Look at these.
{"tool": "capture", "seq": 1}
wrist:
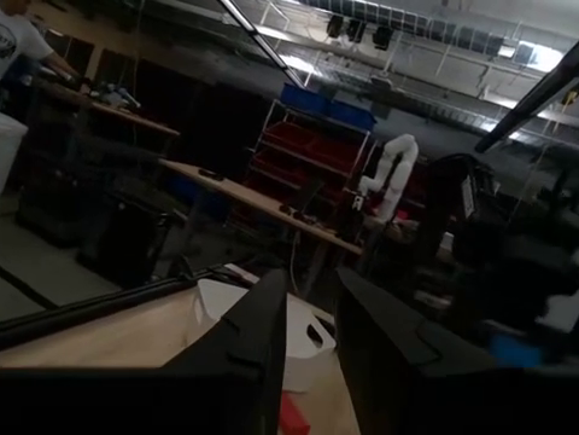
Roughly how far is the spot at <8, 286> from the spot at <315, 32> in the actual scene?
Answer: approx. 3.73 m
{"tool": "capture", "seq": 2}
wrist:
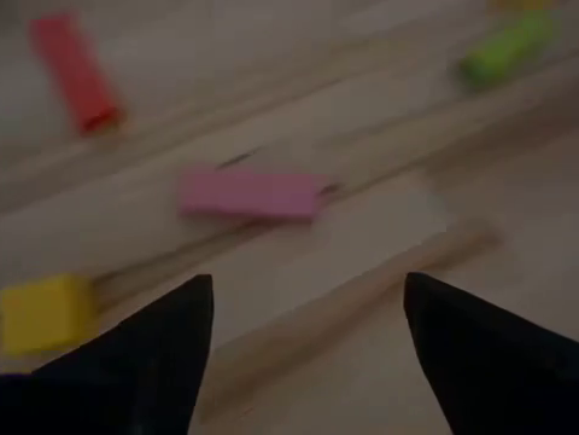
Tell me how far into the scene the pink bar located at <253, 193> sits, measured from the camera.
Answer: approx. 0.21 m
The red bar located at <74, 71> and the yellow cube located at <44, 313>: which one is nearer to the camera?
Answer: the yellow cube
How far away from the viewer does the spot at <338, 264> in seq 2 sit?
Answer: approx. 0.22 m
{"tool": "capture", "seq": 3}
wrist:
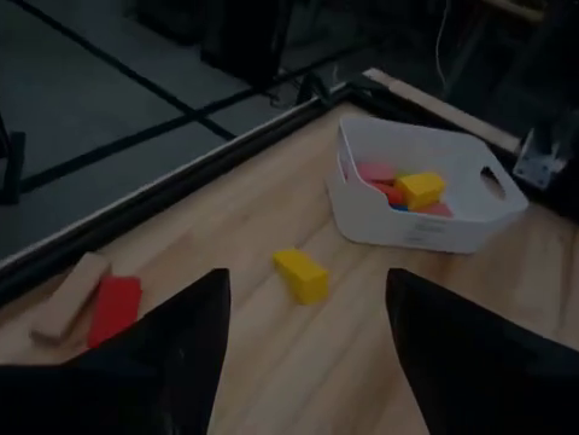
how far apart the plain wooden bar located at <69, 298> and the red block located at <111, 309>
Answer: approx. 0.03 m
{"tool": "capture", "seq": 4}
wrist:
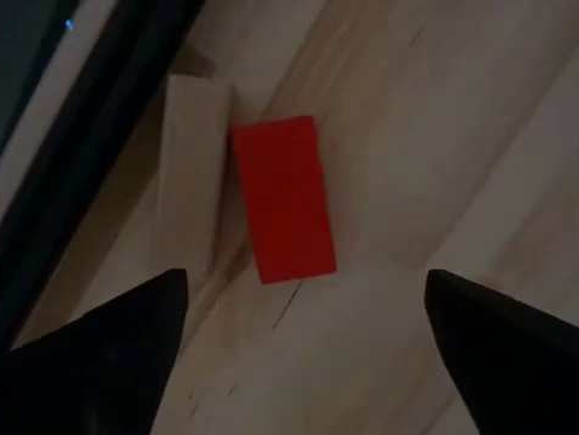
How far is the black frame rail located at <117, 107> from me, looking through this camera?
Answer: approx. 0.14 m
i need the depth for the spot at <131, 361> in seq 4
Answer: approx. 0.07 m
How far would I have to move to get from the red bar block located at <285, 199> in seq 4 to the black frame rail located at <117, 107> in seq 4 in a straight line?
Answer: approx. 0.07 m
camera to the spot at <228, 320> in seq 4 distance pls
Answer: approx. 0.17 m
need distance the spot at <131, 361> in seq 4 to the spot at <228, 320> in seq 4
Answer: approx. 0.10 m
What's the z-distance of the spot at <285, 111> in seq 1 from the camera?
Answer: approx. 4.25 m
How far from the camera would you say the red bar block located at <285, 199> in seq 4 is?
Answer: approx. 0.15 m
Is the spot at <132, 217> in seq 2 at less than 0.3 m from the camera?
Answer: yes
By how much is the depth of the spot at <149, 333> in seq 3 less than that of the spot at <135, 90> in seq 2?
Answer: 0.17 m
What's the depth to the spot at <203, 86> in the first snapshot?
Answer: approx. 4.39 m
